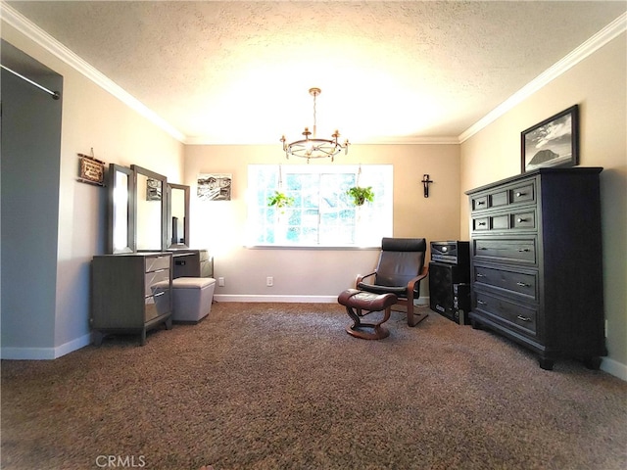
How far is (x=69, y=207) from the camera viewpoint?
218 cm

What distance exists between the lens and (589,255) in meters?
1.92

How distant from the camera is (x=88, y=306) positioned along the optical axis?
239 cm

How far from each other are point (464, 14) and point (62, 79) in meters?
3.00

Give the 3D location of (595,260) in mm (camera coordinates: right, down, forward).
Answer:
(2011, 185, 1919)

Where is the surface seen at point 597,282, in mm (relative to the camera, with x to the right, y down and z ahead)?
(2020, 338, 1915)

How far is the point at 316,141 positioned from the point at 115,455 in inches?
92.0

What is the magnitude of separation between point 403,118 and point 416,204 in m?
1.26

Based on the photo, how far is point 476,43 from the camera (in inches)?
78.5

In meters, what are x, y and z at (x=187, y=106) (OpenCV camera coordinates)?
(-1.42, -1.46, 3.04)

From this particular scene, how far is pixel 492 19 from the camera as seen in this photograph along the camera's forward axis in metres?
1.77

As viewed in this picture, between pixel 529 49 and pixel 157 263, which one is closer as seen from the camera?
pixel 529 49

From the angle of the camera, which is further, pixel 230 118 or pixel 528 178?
pixel 230 118

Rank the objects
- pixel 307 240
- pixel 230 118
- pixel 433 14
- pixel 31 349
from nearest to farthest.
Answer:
pixel 433 14 < pixel 31 349 < pixel 230 118 < pixel 307 240

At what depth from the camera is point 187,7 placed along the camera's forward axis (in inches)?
66.9

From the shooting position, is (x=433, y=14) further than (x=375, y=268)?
No

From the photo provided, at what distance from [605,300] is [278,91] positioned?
10.4ft

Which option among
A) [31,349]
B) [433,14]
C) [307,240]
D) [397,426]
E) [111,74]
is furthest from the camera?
[307,240]

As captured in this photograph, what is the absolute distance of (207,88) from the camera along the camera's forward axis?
2.65 meters

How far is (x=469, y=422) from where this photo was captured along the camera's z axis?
1.37 meters

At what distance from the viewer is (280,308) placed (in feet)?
11.8

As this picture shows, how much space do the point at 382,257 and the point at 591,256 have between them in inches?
81.7

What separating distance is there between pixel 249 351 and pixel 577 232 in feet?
8.70
